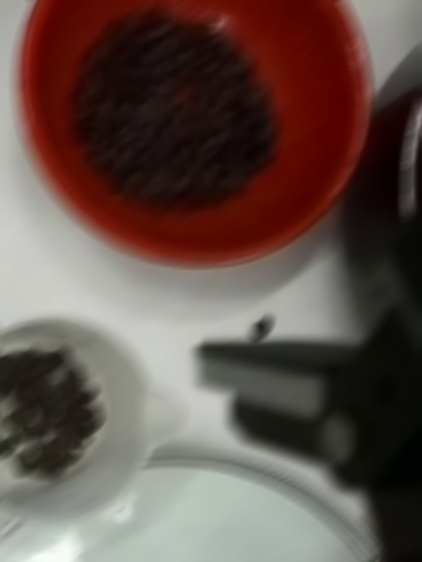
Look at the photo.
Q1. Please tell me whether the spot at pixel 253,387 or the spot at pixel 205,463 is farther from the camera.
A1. I think the spot at pixel 205,463.

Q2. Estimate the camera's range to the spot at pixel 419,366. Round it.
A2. That's 10 cm.

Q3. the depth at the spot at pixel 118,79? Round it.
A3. Depth: 53 cm.

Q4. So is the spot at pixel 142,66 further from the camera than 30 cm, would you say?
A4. Yep.

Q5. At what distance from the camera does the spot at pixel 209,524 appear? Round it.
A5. 50 cm.

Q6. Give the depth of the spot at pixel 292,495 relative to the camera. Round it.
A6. It's 52 cm away.

